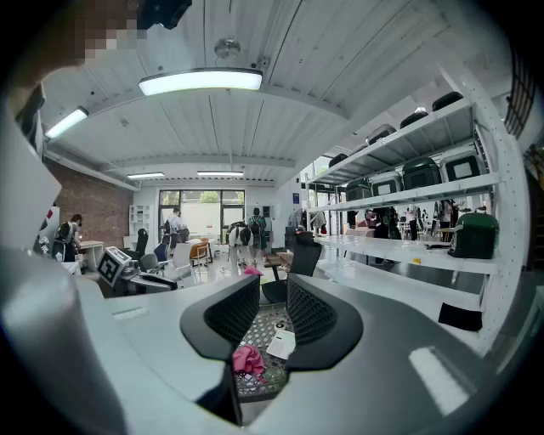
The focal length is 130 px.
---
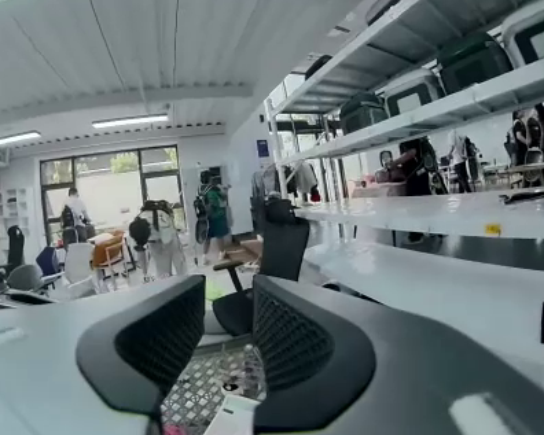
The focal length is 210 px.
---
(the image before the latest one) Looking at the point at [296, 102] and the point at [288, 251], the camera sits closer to the point at [296, 102].
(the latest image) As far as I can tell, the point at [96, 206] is 3.64 metres from the camera.
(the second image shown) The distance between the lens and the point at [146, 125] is 3.52 metres.
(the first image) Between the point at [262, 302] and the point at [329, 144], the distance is 2.86 metres.
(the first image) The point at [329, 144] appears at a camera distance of 2.09 metres.
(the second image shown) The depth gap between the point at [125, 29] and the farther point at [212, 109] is 2.44 metres.
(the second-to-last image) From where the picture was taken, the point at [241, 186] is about 4.92 metres away.
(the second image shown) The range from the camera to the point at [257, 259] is 3.27 metres.
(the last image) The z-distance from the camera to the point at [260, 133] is 4.95 metres.
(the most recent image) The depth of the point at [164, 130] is 3.92 metres.
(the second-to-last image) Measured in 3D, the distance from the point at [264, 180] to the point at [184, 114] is 3.72 metres.
